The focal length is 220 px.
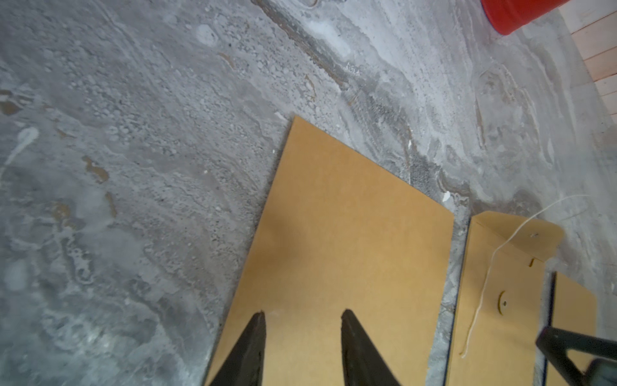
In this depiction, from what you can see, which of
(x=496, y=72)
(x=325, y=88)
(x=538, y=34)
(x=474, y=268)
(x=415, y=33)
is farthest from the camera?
(x=538, y=34)

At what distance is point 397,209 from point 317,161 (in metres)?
0.08

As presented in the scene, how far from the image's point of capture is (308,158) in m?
0.13

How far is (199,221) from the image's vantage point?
108mm

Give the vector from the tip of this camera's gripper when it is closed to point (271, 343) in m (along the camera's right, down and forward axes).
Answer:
(-0.018, 0.026, 0.026)

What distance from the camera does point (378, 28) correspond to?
0.17m

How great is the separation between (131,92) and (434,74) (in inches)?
8.85

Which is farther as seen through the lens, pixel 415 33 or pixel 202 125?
pixel 415 33

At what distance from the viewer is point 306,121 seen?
5.24 inches

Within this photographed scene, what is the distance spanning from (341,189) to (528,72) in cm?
33.1

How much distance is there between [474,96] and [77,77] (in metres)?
0.30

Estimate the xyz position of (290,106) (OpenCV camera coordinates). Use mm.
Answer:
(-8, -52, 132)

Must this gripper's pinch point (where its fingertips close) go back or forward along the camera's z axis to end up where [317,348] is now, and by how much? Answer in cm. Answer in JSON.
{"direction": "forward", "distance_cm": 3.8}

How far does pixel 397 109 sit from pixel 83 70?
0.19 metres

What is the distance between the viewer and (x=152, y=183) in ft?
0.33

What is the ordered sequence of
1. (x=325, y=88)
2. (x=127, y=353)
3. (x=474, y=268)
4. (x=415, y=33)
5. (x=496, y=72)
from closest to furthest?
(x=127, y=353) → (x=325, y=88) → (x=415, y=33) → (x=474, y=268) → (x=496, y=72)

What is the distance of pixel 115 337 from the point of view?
93 mm

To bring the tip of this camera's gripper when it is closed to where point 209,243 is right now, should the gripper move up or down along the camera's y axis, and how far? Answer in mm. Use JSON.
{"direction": "up", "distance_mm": 29}

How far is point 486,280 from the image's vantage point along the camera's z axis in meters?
0.21

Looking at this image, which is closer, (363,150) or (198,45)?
(198,45)

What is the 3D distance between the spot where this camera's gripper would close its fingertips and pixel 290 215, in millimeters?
52

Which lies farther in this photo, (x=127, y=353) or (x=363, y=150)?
(x=363, y=150)

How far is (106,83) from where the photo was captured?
0.09m

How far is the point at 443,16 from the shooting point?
0.663 ft

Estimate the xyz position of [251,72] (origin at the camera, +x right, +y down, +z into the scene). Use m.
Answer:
(-0.029, -0.066, 0.122)

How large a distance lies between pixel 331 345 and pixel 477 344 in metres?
0.17

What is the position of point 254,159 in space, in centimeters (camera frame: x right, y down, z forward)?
(-2.7, -2.0, 12.1)
